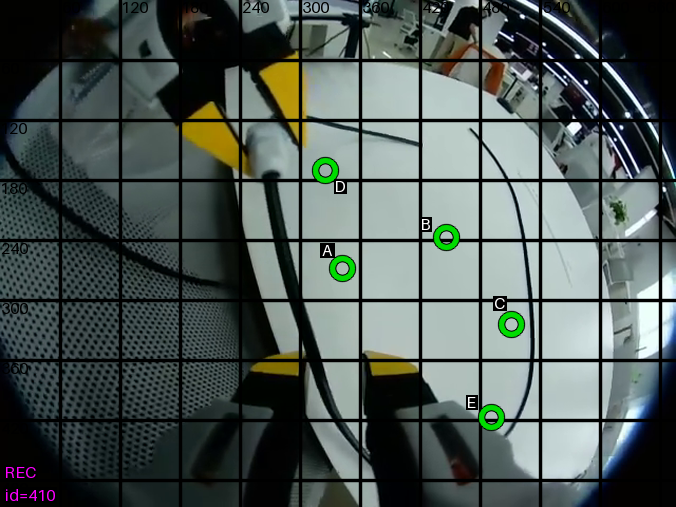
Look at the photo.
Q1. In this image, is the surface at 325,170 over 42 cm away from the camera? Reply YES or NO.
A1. NO

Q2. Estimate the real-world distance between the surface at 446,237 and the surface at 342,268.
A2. 13.8 cm

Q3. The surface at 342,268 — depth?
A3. 21.1 cm

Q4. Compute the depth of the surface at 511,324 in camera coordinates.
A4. 22.4 cm

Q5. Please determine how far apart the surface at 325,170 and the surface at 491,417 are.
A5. 37.4 cm

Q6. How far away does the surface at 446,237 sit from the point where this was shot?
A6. 25.0 cm

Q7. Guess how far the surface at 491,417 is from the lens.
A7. 17.1 cm

